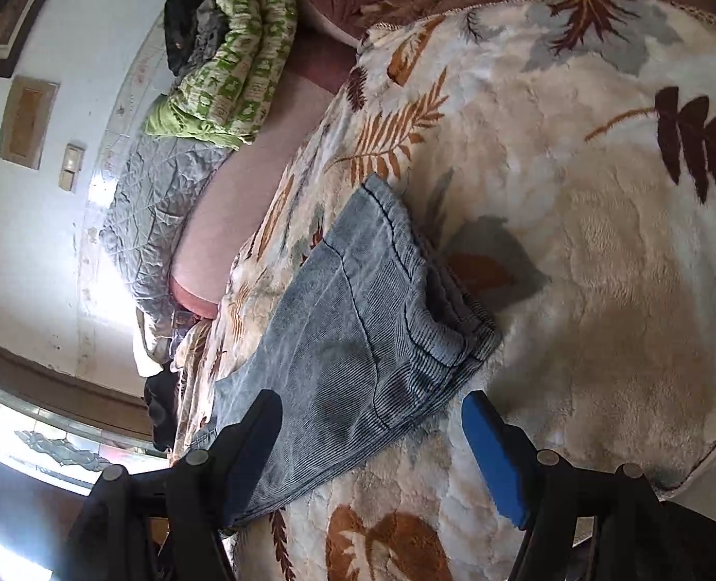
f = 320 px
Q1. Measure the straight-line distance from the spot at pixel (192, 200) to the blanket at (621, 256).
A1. 0.808 m.

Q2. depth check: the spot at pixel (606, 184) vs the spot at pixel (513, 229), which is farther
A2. The spot at pixel (513, 229).

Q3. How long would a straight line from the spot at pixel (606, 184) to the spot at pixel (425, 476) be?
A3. 0.156 m.

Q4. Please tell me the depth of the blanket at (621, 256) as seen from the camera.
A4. 0.086 m.

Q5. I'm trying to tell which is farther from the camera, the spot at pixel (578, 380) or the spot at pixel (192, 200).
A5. The spot at pixel (192, 200).

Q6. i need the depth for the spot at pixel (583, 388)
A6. 0.087 m.

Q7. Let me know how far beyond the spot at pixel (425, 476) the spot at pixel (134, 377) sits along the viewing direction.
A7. 1.155 m.

